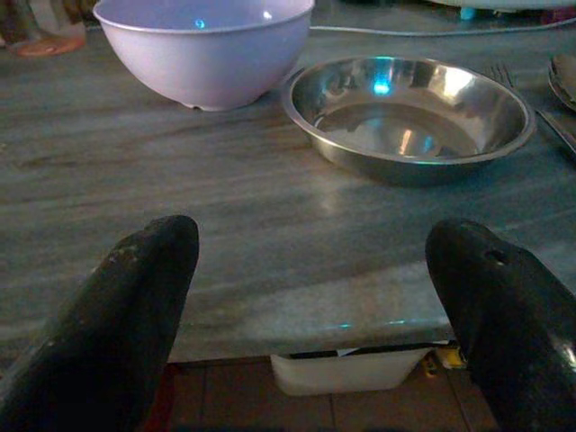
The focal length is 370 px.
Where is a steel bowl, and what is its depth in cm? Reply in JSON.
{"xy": [412, 121], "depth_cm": 23.4}
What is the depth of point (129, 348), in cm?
6.1
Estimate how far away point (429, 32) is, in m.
0.380
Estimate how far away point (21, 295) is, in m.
0.147
